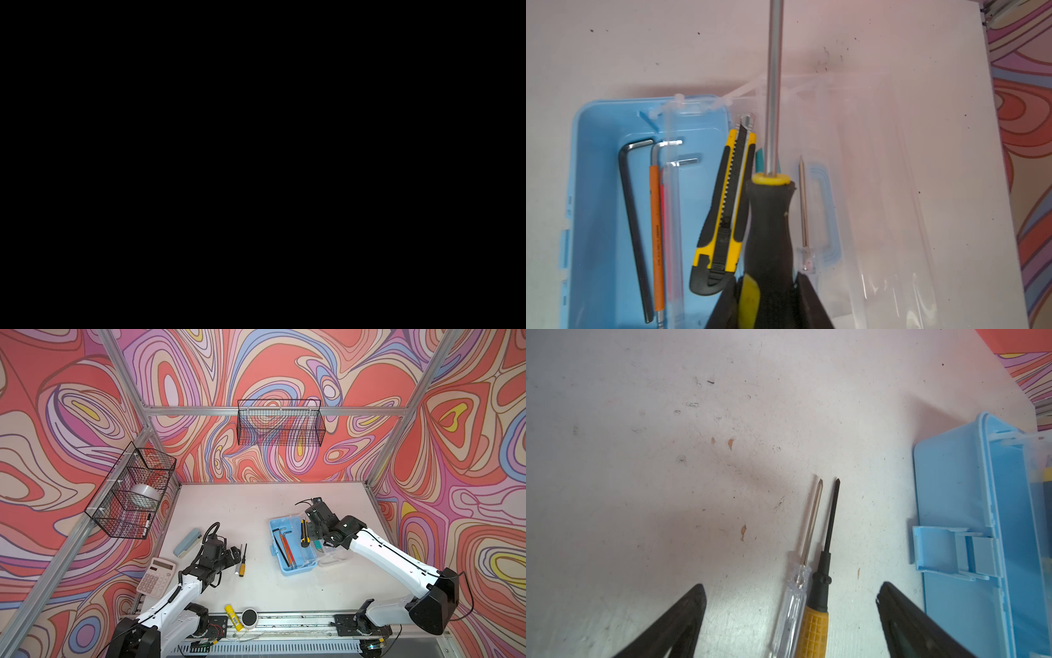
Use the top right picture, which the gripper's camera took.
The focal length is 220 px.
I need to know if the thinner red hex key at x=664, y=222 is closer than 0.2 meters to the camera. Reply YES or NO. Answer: NO.
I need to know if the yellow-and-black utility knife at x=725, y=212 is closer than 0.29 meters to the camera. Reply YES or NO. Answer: YES.
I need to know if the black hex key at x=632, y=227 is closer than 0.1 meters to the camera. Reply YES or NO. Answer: NO.
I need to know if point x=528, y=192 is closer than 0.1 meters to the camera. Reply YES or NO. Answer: NO.
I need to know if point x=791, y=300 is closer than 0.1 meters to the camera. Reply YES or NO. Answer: YES.
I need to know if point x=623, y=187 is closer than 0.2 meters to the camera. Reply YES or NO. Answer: NO.
